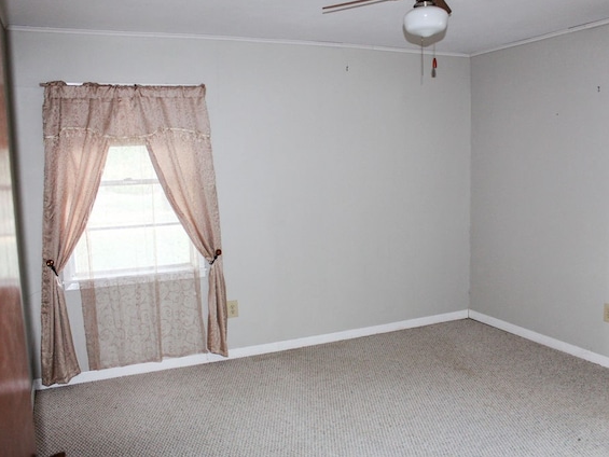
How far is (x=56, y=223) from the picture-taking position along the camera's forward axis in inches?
131

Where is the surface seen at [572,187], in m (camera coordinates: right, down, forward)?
(1.92, -0.30, 3.66)

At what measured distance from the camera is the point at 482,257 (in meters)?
4.51

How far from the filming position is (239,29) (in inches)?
137

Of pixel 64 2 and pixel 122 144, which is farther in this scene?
pixel 122 144

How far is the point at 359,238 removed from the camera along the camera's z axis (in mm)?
4213

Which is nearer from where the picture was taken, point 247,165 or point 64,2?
point 64,2

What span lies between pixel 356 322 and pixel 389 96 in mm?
1874

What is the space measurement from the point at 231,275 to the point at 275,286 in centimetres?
36

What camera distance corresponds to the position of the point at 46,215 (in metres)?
3.32

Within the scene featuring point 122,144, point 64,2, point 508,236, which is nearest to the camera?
point 64,2

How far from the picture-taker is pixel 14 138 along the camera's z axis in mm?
3247

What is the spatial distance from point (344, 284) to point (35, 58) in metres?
2.68

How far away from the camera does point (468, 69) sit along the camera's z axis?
448cm

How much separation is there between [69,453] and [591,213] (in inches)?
139

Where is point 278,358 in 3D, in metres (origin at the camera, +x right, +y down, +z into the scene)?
(-0.19, 0.97, 3.87)

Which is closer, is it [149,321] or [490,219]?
[149,321]

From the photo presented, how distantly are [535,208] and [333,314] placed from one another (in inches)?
70.0

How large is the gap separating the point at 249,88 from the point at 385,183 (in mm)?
1341

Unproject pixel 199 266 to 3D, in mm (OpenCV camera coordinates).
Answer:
(-752, 276, 3752)

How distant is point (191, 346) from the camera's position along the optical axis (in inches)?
147

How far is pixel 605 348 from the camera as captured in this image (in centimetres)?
350

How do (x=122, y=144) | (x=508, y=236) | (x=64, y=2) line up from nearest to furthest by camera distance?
(x=64, y=2)
(x=122, y=144)
(x=508, y=236)
